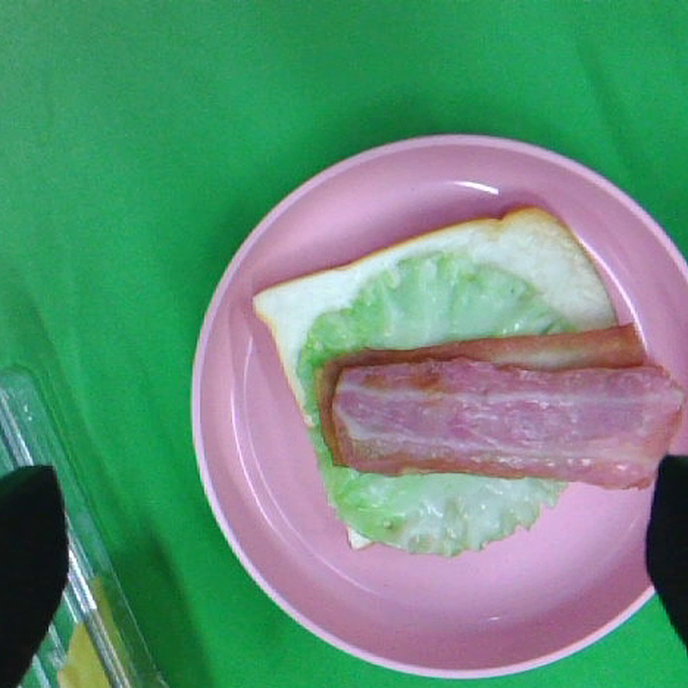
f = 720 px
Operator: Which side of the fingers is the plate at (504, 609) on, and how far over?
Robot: 64 mm right
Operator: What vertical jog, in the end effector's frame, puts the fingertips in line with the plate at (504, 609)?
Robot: 148 mm down
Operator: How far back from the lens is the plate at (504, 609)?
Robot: 304 mm
